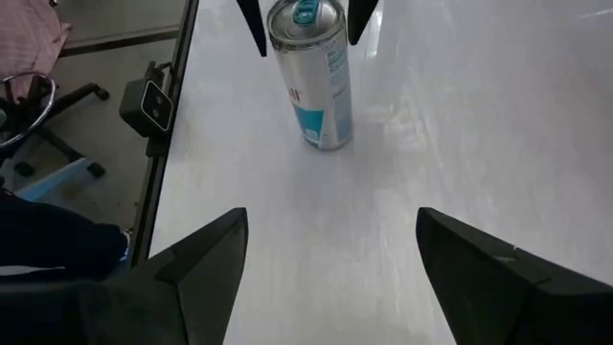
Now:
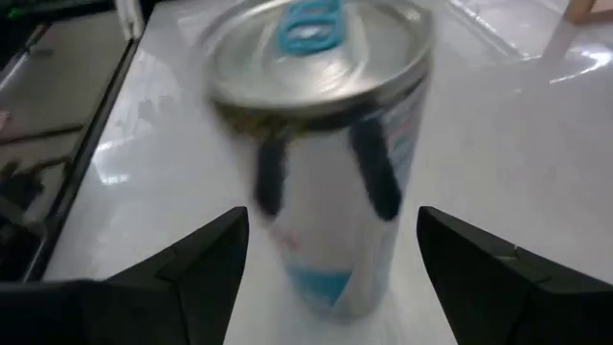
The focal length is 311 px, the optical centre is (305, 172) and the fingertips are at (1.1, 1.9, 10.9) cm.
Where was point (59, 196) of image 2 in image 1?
[171, 90]
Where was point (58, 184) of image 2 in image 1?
[169, 82]
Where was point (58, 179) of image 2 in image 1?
[168, 79]
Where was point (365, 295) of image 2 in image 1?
[333, 132]
